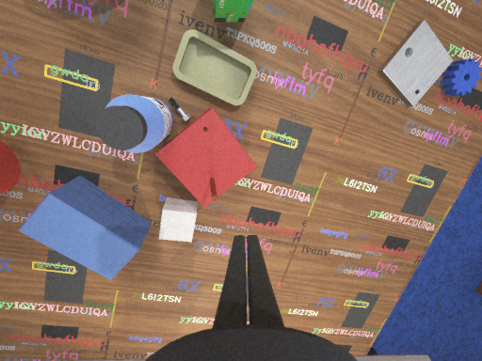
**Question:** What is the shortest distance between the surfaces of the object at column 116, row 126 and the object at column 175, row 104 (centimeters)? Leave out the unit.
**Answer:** 0.4

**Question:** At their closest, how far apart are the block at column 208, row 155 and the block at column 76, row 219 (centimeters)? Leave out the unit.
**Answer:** 7.8

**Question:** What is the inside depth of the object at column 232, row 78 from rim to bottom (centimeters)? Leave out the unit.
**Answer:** 1.0

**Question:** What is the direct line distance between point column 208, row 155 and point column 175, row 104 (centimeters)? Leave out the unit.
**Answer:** 7.4

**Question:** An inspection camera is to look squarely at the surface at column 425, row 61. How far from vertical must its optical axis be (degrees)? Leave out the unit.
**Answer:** 0

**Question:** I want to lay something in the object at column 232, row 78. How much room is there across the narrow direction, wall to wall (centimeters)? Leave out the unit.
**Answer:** 3.6

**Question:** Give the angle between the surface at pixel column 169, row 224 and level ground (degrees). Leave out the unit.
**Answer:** 0

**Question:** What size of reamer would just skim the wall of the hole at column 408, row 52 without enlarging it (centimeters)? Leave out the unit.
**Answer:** 1.0

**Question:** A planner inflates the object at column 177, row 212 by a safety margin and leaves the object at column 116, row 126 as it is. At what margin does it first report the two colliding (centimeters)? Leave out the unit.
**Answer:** 7.1

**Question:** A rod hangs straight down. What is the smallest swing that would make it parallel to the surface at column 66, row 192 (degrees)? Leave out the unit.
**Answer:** 0

